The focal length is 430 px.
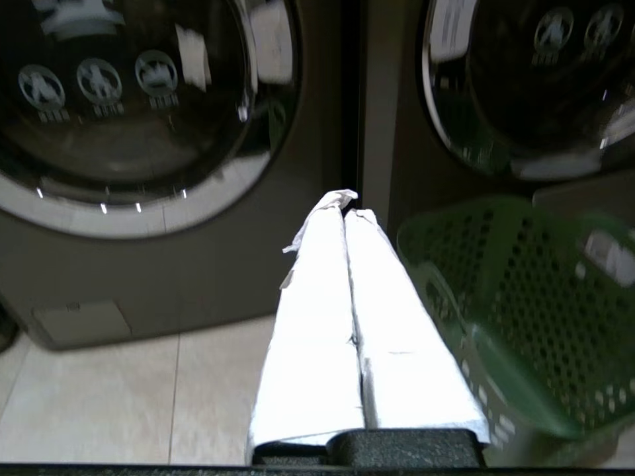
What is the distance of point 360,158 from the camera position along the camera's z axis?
763 mm

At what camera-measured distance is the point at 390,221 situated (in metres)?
0.83

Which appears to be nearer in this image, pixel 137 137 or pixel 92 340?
pixel 137 137

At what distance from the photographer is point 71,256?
73.6 cm

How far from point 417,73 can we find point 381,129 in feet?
0.35

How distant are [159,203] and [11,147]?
0.719ft

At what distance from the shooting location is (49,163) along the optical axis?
0.63 m

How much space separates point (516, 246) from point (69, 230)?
78.2 centimetres

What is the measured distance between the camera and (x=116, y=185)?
0.67 meters

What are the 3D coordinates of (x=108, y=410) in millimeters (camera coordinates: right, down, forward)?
(-405, 333, 810)

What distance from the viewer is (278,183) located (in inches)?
29.23

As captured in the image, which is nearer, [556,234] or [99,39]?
[99,39]

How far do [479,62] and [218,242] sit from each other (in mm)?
518

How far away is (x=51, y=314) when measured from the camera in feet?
2.68

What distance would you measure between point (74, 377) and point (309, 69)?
2.499 feet

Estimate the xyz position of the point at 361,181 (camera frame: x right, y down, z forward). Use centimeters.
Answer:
(7.7, -10.3, 79.0)

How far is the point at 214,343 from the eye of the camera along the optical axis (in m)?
0.92

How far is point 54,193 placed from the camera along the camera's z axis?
0.66 meters

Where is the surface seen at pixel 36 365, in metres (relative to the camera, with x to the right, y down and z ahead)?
(-0.601, 0.271, 0.886)

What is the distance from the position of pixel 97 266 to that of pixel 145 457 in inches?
13.93

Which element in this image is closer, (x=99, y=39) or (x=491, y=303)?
(x=99, y=39)
